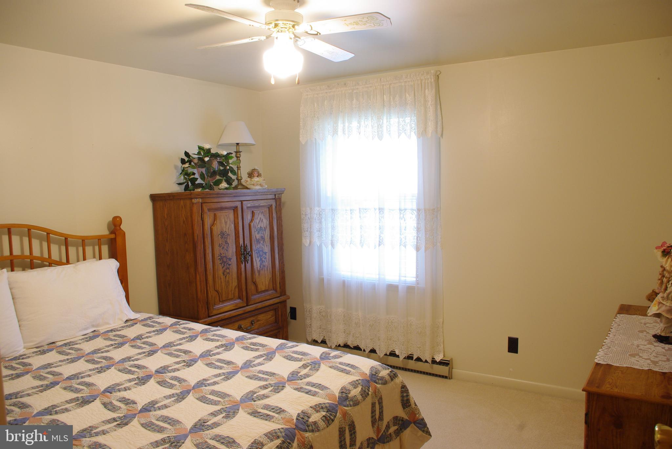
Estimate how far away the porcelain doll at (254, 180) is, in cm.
381.9
